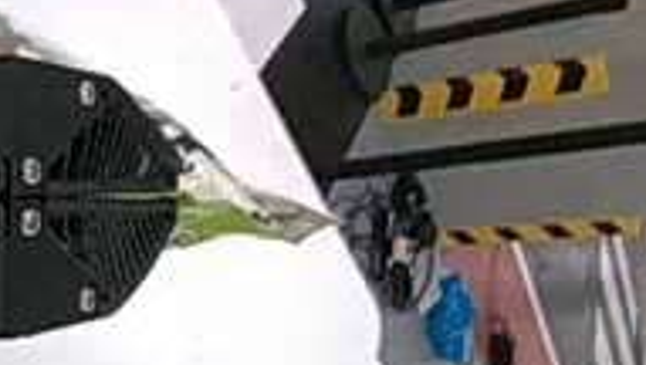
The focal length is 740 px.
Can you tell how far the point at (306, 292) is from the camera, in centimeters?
64.3 centimeters.
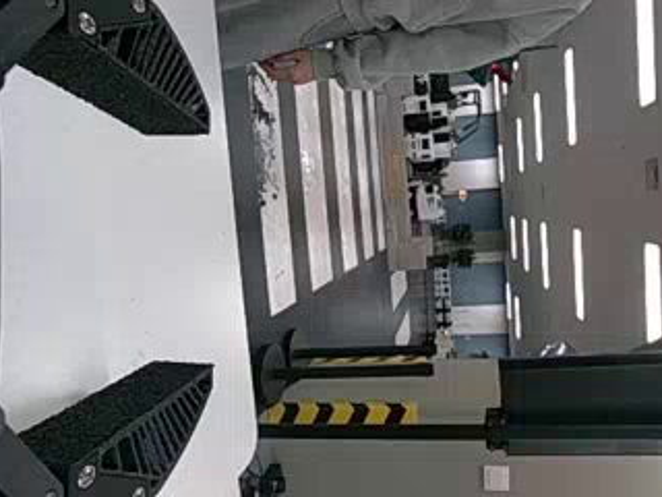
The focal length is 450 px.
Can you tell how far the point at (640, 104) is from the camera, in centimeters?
357.3 centimeters.
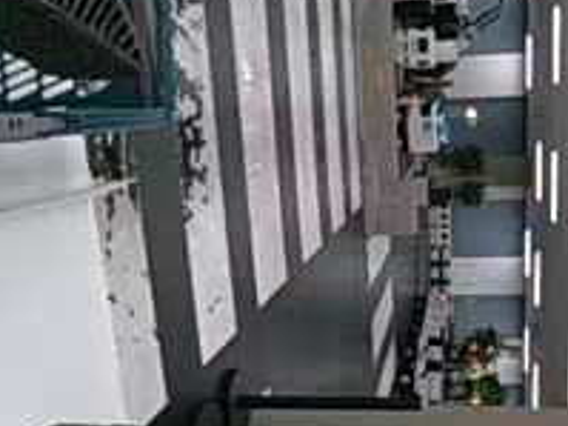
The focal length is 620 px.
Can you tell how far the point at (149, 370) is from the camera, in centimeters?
223.3 centimeters.
